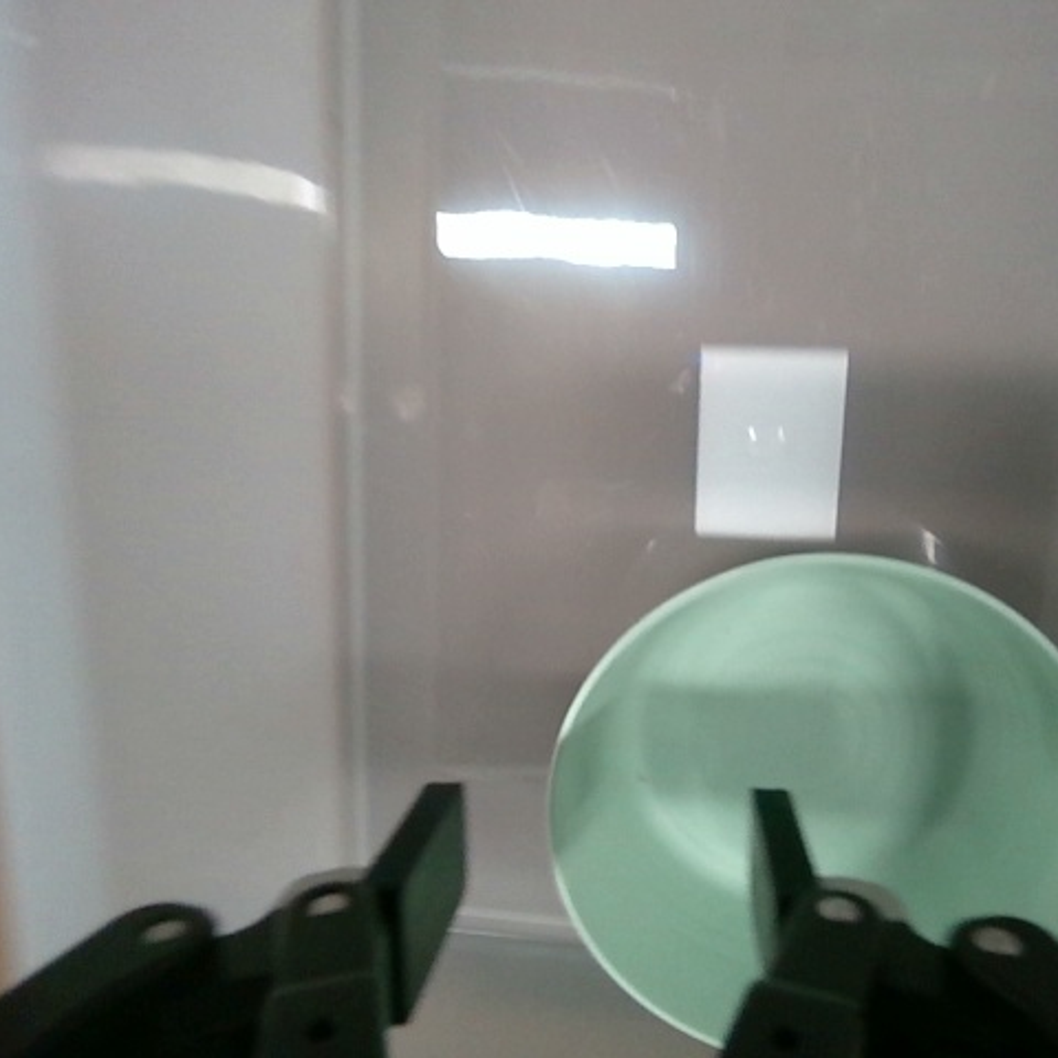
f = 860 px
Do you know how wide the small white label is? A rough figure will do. Around 3 centimeters.
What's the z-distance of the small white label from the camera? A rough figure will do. Around 21 centimeters.
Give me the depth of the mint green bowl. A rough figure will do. Around 22 centimeters.
